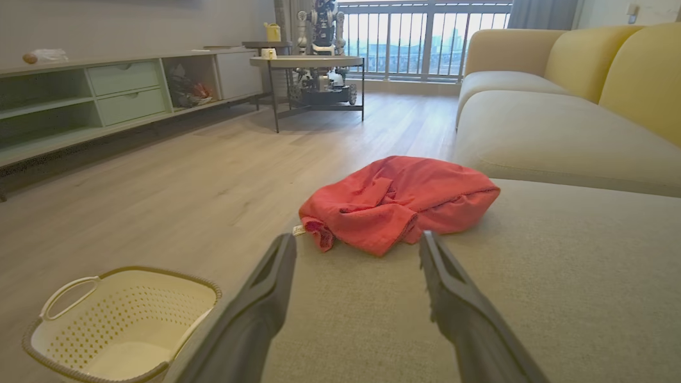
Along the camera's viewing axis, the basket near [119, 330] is 67.5 centimeters out.
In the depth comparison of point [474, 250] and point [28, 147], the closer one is point [474, 250].
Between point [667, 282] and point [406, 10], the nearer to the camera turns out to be point [667, 282].
